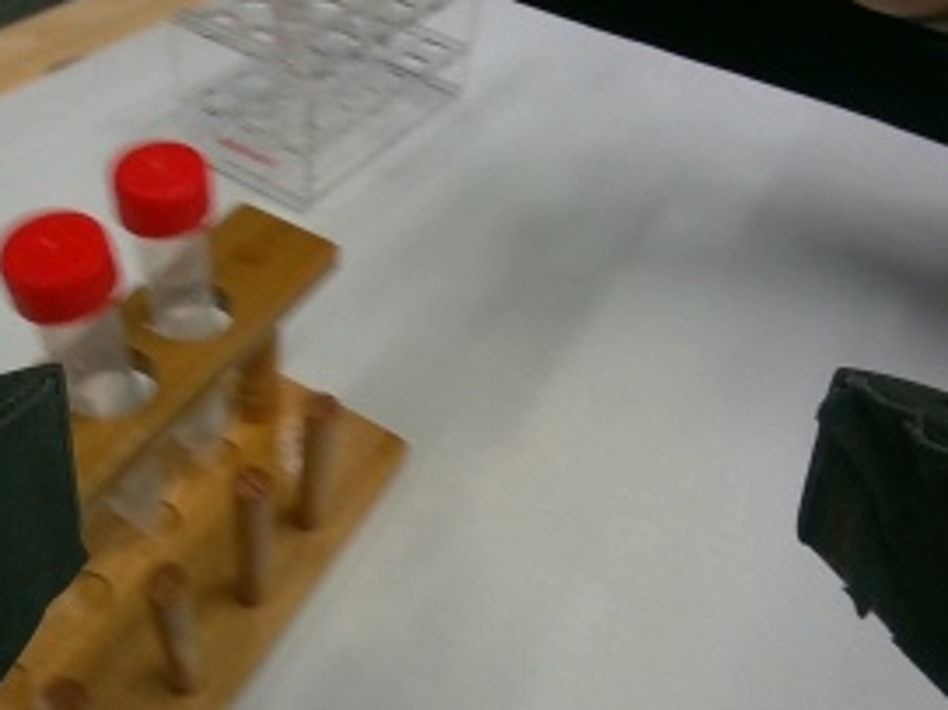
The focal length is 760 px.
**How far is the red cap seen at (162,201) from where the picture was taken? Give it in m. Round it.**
0.15 metres.

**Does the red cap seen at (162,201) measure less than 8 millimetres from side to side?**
No.

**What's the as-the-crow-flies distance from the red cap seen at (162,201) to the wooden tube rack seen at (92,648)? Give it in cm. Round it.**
13 centimetres.

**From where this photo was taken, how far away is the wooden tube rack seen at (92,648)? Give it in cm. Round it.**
21 centimetres.

